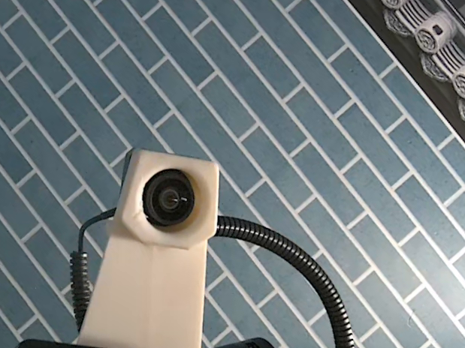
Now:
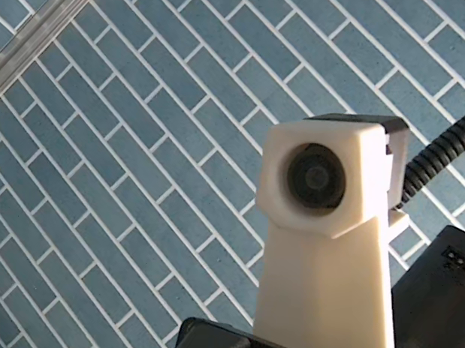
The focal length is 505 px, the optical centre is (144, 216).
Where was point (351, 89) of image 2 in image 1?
[261, 101]
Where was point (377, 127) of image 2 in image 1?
moved
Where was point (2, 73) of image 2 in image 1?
out of view
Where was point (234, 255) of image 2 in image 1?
hidden
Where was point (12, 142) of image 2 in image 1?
out of view
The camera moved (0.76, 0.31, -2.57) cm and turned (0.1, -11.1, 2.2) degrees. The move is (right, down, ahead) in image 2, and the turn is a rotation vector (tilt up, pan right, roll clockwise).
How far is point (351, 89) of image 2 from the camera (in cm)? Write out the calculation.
In image 1: (261, 101)
Lens distortion: small, but non-square pixels can throw off triangulation
Estimated depth ≈ 66.3 cm
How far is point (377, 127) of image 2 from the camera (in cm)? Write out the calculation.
In image 1: it moved, so can't triangulate
Estimated depth ≈ 14.3 cm
